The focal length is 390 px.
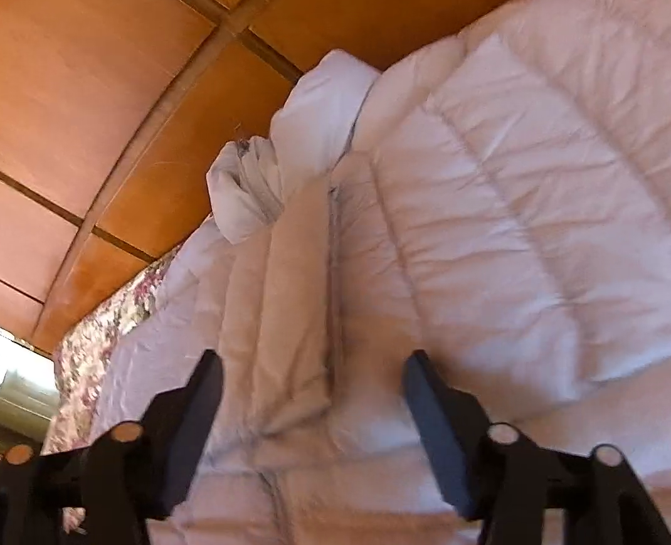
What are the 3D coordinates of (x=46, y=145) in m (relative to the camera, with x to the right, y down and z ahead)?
(-0.380, -0.168, 0.383)

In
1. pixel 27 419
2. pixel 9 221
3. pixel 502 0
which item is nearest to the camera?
pixel 502 0

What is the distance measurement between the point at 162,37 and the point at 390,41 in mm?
225

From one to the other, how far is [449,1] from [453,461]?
0.365m

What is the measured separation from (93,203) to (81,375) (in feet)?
1.425

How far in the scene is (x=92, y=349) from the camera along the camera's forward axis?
67.6 cm

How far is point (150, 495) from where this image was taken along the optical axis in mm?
62

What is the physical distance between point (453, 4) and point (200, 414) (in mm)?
373

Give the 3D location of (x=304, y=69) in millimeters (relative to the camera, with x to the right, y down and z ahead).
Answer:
(-28, -202, 347)

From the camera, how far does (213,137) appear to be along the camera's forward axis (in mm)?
411

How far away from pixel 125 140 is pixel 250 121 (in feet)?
0.531

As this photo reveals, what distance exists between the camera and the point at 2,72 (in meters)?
0.279

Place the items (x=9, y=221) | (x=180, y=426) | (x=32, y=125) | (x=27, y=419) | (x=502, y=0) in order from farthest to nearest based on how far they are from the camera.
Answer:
(x=27, y=419) > (x=9, y=221) > (x=32, y=125) > (x=502, y=0) > (x=180, y=426)

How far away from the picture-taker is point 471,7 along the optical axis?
28.3cm

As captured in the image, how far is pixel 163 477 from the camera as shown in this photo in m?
0.066

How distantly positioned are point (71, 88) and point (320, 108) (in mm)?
309

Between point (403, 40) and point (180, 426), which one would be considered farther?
point (403, 40)

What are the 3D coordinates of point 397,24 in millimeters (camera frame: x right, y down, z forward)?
(63, -232, 304)

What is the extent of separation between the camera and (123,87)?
1.120 feet

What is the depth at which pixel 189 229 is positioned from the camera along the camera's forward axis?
0.539 m

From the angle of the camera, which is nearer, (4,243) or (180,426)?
(180,426)

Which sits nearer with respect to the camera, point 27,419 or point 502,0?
point 502,0

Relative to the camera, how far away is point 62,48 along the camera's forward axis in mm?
282
